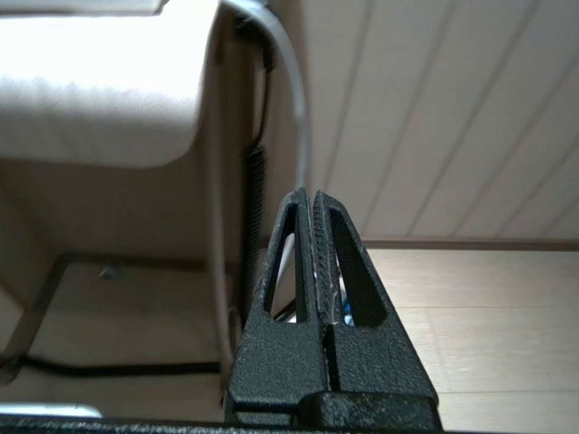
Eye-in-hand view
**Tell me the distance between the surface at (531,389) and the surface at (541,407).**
38 mm.

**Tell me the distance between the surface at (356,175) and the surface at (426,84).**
225 mm.

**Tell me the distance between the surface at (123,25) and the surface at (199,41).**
42 mm.

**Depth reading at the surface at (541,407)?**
866 mm.

